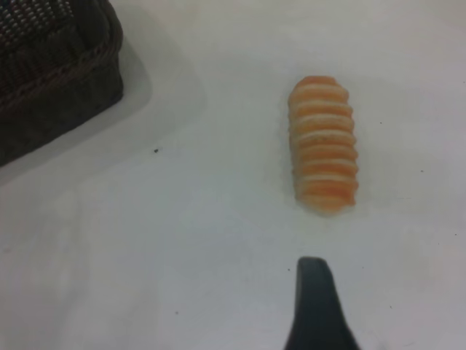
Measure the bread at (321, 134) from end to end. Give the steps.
Real span ≈ 14.8 cm
Endpoints: (316, 76), (330, 215)
Span in the image = √((330 − 316)² + (215 − 76)²) = 140 px
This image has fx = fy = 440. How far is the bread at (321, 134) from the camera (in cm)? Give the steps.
Distance from the camera = focal length × real span / span in the image = 440 × 14.8 / 140 = 46.5 cm
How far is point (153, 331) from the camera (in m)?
0.41
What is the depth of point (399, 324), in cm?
39.3
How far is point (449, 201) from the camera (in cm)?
43.3
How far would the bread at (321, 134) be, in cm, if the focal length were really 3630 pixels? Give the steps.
Distance from the camera = focal length × real span / span in the image = 3630 × 14.8 / 140 = 383.7 cm
